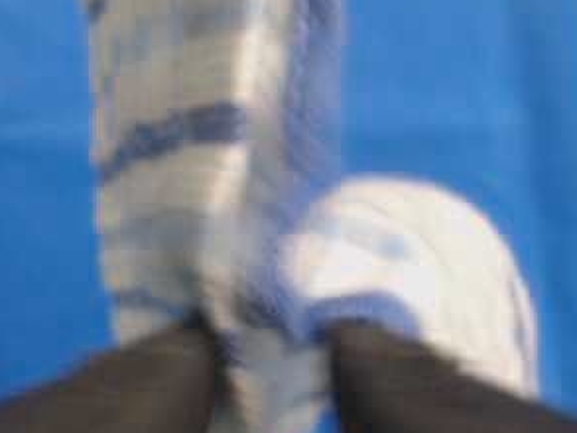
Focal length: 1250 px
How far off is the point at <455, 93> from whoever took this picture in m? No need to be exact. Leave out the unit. 0.58
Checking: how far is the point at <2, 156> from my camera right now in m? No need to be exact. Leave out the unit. 0.57
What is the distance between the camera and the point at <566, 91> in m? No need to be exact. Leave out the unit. 0.58
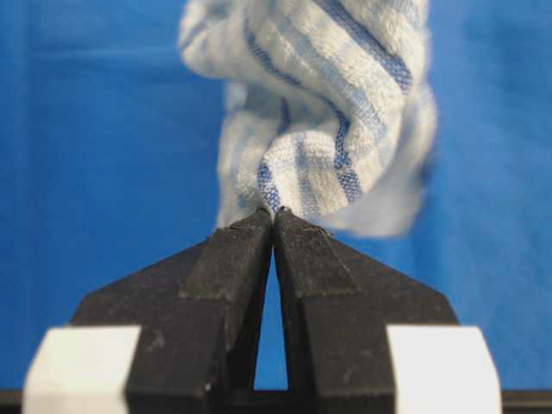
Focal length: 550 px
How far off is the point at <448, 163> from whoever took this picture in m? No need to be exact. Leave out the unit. 0.42
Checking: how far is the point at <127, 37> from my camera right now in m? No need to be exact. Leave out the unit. 0.42
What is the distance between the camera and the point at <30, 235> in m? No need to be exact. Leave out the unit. 0.40
